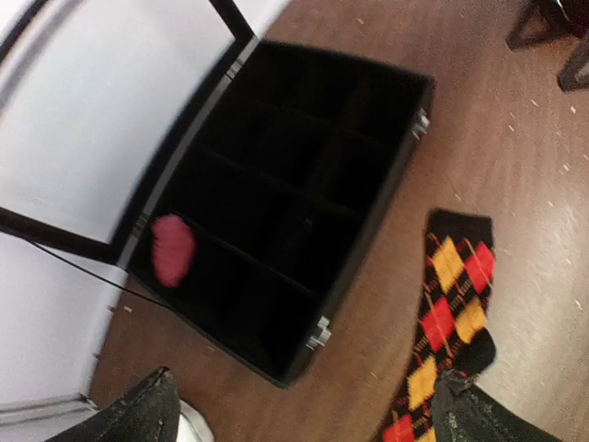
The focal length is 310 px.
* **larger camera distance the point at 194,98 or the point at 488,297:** the point at 194,98
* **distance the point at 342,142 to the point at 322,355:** 23.7 centimetres
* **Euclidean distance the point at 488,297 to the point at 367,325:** 13.4 centimetres
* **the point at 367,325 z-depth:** 32.1 centimetres
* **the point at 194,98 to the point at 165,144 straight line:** 6.9 centimetres
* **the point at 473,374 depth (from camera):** 26.9 centimetres
